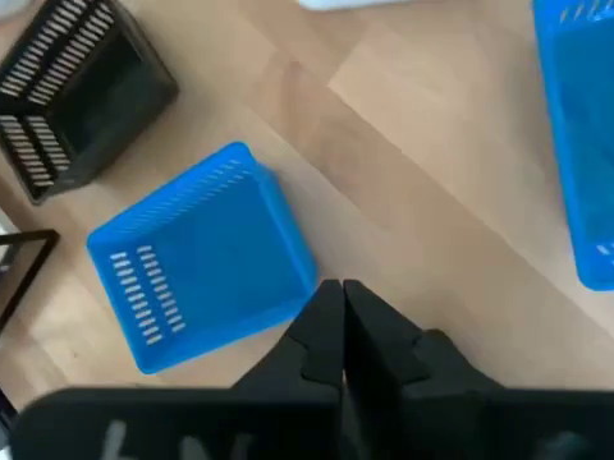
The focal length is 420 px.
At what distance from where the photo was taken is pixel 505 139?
0.25 m

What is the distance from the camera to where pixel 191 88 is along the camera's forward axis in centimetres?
32.0

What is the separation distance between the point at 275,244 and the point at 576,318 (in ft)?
0.66

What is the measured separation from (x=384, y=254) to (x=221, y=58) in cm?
19.0

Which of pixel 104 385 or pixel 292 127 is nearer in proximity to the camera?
pixel 292 127

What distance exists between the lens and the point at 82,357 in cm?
40.3

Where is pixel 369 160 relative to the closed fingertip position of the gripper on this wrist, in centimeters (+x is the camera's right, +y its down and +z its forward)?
(3.4, -6.6, 17.3)

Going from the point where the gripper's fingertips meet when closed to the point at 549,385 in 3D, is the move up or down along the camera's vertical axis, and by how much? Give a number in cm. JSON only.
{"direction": "down", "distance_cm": 8.0}

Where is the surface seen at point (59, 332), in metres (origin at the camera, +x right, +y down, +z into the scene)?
(-0.251, 0.104, 0.410)

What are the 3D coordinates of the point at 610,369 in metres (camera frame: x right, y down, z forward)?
(0.182, 0.084, 0.248)

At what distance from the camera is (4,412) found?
45.0cm

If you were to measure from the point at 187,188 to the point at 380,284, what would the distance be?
0.15 m

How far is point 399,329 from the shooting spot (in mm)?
75

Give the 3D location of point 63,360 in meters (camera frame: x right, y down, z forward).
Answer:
(-0.250, 0.134, 0.413)

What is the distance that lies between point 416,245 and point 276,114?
5.38 inches

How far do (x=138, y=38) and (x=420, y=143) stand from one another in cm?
21.6

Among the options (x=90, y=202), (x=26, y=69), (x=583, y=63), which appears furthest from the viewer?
(x=90, y=202)

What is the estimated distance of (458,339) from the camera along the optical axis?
274mm

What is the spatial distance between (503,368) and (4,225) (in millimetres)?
425

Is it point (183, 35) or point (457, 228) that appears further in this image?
point (183, 35)

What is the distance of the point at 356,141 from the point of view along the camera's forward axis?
28.3 centimetres

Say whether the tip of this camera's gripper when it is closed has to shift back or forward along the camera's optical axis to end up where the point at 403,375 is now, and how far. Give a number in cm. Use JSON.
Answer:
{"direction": "back", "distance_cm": 4.9}

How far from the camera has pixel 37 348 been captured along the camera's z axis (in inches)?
16.69

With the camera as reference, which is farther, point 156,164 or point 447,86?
point 156,164

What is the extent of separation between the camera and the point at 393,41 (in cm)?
26.7

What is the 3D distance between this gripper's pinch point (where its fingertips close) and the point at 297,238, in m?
0.18

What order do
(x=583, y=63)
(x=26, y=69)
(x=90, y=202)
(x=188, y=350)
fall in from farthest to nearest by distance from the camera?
(x=90, y=202) > (x=26, y=69) > (x=188, y=350) > (x=583, y=63)
